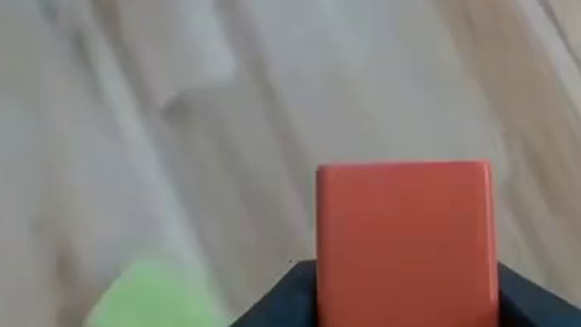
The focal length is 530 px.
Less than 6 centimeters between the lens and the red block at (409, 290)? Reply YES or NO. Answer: NO
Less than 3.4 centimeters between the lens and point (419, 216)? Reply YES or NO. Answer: NO
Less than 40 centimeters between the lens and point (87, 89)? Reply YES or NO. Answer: YES
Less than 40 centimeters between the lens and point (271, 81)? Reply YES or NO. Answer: YES
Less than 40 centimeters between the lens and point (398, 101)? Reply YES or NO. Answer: YES
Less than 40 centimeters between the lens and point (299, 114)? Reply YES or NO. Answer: YES
